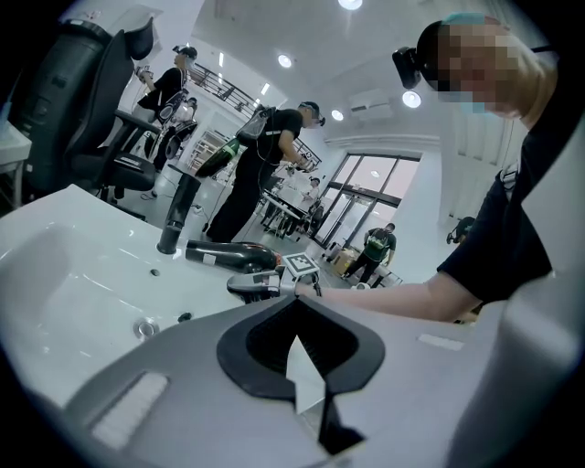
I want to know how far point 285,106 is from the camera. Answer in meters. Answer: Approximately 4.275 meters
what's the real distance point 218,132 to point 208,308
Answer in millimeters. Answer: Approximately 5294 millimeters
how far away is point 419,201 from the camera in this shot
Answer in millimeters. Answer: Approximately 2741 millimeters
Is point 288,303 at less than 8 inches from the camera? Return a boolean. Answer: True
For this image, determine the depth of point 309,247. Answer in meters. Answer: Approximately 3.625 meters
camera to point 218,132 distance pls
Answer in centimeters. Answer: Approximately 363.1 centimeters
